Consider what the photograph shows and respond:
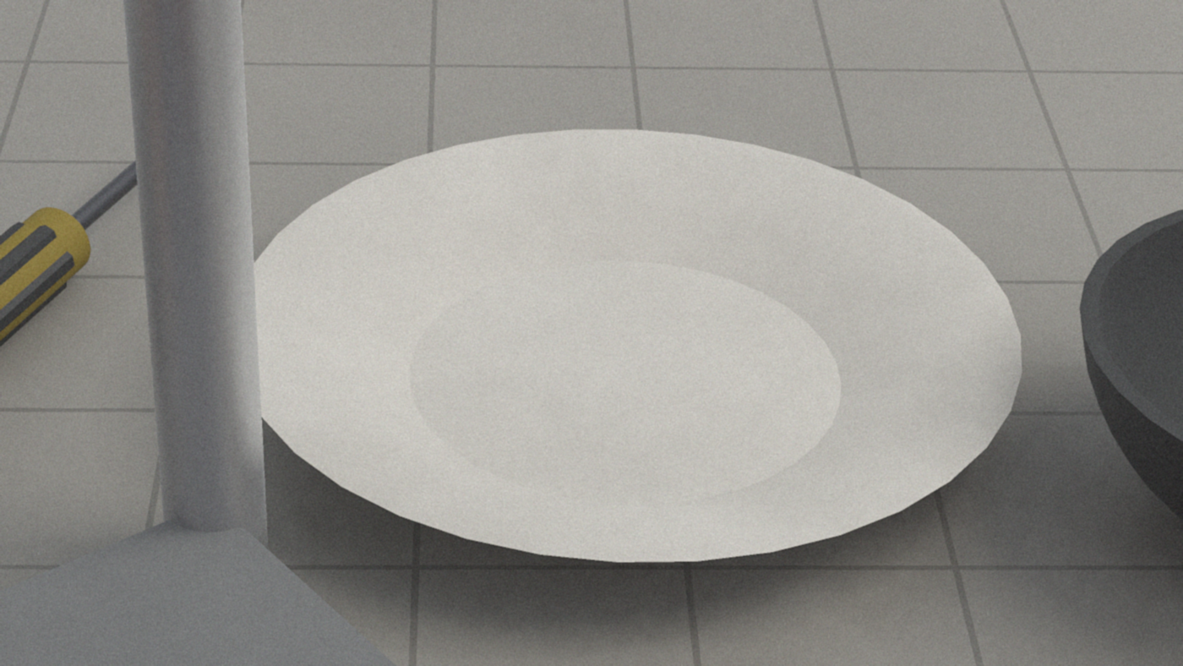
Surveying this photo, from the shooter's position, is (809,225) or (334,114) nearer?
(809,225)

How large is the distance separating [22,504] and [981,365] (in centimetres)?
17.0

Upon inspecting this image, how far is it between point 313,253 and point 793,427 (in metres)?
0.097

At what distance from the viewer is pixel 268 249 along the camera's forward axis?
0.481m

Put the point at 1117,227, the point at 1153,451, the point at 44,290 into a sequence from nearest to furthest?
1. the point at 1153,451
2. the point at 44,290
3. the point at 1117,227

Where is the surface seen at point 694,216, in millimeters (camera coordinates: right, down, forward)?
(20, -23, 509)

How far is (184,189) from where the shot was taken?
1.250 ft

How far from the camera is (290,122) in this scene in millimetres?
557

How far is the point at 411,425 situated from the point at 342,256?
48 mm

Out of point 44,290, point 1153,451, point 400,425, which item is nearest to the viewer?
point 1153,451

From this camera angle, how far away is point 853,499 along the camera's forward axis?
0.424m

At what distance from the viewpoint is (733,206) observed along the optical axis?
1.672ft

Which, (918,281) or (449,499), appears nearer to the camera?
(449,499)

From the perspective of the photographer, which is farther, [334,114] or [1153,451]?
[334,114]

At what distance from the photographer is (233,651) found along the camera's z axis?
1.285ft

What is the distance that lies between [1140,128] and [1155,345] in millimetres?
117

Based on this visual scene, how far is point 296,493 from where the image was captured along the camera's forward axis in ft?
1.460

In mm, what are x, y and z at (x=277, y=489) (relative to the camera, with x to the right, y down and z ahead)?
(-55, 27, 446)

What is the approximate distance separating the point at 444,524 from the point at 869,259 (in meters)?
0.120

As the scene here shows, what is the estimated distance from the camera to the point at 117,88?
1.863 ft

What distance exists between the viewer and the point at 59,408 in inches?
18.28

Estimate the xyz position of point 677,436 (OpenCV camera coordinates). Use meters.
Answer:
(0.015, 0.018, 0.456)

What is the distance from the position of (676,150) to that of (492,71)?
7.5cm
